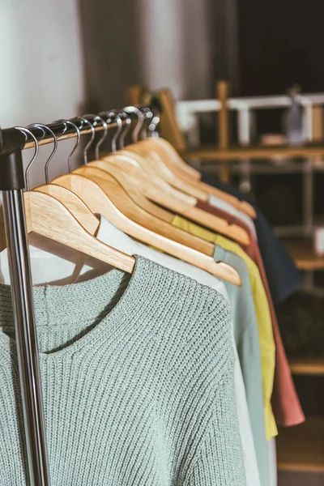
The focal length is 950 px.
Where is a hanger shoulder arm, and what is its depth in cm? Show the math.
Pixel: (70, 230)
Edges: (24, 198), (131, 271)
Apparent size = sqrt((131 - 24)^2 + (271 - 198)^2) = 130 px
Physical size: about 15.9 cm
Depth = focal length * physical size / apparent size = 950 * 15.9 / 130 = 116.2 cm
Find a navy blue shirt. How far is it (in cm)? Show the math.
Pixel: (270, 251)
Edges: (210, 176), (292, 292)
Apparent size = sqrt((292 - 210)^2 + (292 - 176)^2) = 142 px
Physical size: about 26.3 cm
Depth = focal length * physical size / apparent size = 950 * 26.3 / 142 = 176.0 cm
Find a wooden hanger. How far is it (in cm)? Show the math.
Pixel: (138, 231)
Edges: (57, 177), (240, 284)
Apparent size = sqrt((240 - 57)^2 + (284 - 177)^2) = 212 px
Physical size: about 28.8 cm
Depth = focal length * physical size / apparent size = 950 * 28.8 / 212 = 129.1 cm
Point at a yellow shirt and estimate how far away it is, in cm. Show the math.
Pixel: (259, 313)
Edges: (181, 217), (277, 432)
Apparent size = sqrt((277 - 181)^2 + (432 - 217)^2) = 235 px
Physical size: about 36.5 cm
Depth = focal length * physical size / apparent size = 950 * 36.5 / 235 = 147.6 cm
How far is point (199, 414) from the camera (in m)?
1.149
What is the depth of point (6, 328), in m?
1.159
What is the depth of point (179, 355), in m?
1.158
